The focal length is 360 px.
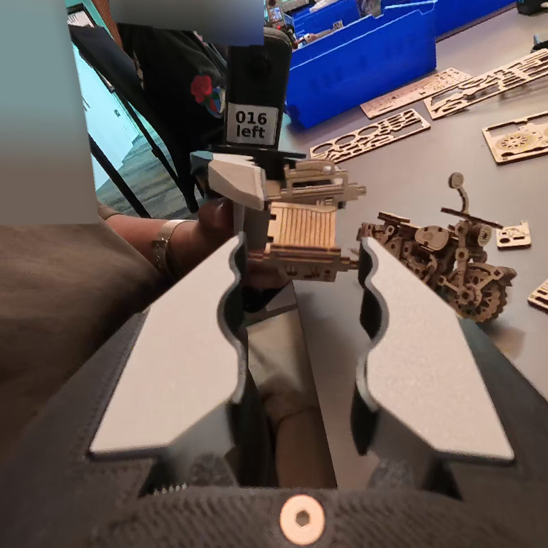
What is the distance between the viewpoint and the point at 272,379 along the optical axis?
272mm

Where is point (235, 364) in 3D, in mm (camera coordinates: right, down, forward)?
(-8, 19, 79)

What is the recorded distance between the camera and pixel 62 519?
0.057m

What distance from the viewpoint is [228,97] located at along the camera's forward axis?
27.0 centimetres

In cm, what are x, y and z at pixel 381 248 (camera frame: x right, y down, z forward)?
(3.7, -0.9, 11.9)

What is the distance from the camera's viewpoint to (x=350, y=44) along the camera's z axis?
0.581 meters

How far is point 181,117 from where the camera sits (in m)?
1.157

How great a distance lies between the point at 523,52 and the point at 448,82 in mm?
123

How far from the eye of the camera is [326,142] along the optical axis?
55.9 cm

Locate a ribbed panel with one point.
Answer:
(303, 235)

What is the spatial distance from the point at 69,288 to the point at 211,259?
0.156m

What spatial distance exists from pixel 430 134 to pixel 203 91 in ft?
2.725

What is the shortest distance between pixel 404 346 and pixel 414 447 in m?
0.023

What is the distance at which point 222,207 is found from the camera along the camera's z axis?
239 millimetres

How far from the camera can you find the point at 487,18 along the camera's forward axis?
0.758 meters

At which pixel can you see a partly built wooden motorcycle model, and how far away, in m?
[448, 258], 0.230 m

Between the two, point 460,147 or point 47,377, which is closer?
point 47,377
